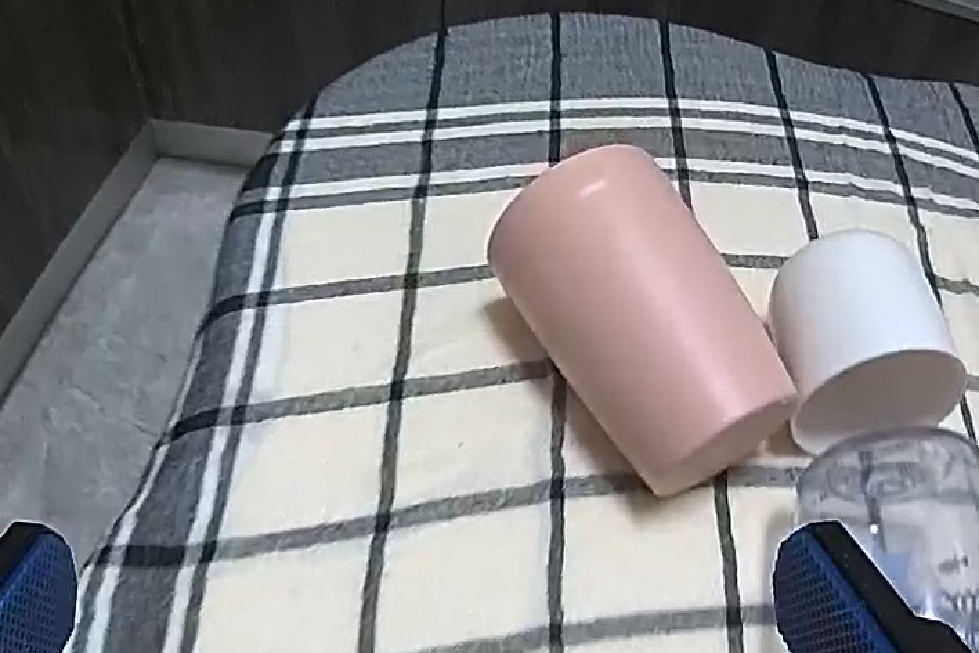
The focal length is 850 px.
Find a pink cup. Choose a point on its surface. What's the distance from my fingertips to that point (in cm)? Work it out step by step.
Where the fingertips would meet: pixel (423, 507), depth ≈ 13.1 cm
Pink cup: pixel (607, 264), depth ≈ 26.9 cm
Forward = object depth - fingertip depth = 26.9 - 13.1 = 13.8 cm
Right of the fingertips ≈ 5.9 cm
Down from the fingertips ≈ -4.2 cm
Distance = √(forward² + right² + down²) = √(13.8² + 5.9² + (-4.2)²) = 15.6 cm
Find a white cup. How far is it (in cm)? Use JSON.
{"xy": [860, 327], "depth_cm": 25.3}
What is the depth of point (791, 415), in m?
0.266
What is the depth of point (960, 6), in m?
0.634
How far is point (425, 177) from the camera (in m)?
0.388
